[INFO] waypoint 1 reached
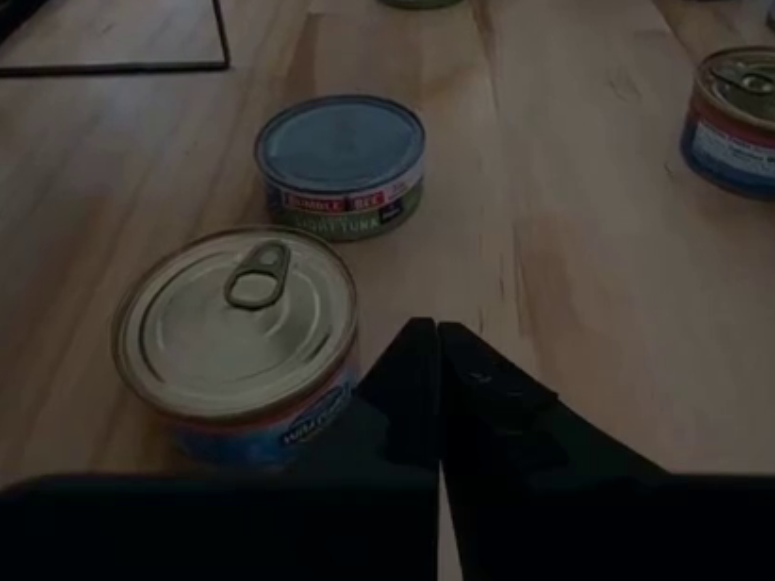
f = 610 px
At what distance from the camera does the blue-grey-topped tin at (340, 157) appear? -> 29.7 cm
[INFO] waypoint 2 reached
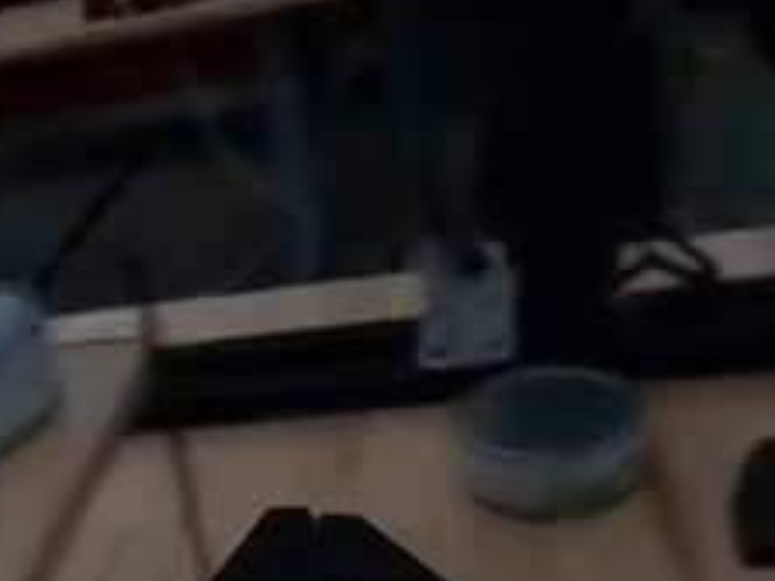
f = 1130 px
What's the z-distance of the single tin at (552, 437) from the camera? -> 50.6 cm
